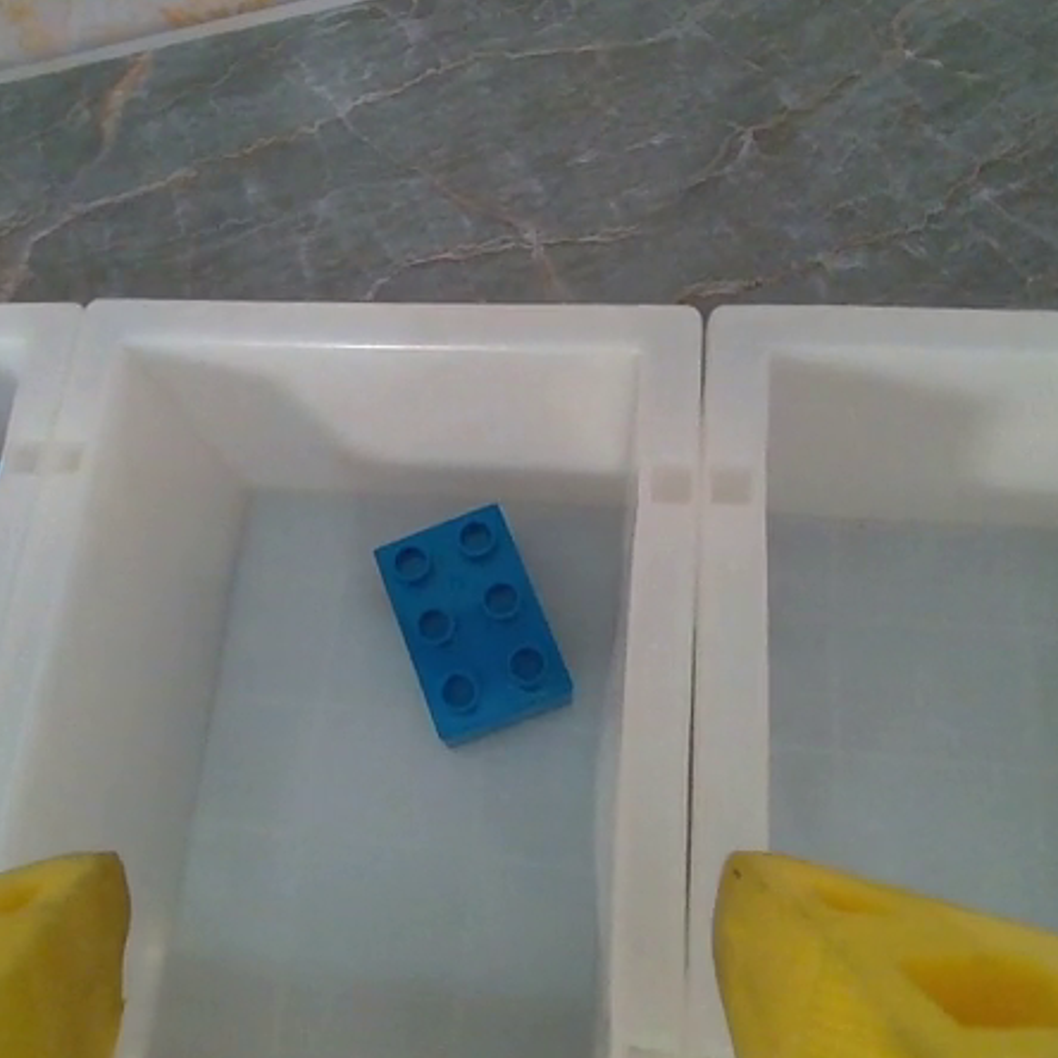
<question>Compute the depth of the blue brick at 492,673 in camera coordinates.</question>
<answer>20.9 cm.</answer>
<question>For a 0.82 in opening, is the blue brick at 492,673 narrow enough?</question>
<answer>No.</answer>
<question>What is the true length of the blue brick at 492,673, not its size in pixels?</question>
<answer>4.9 cm.</answer>
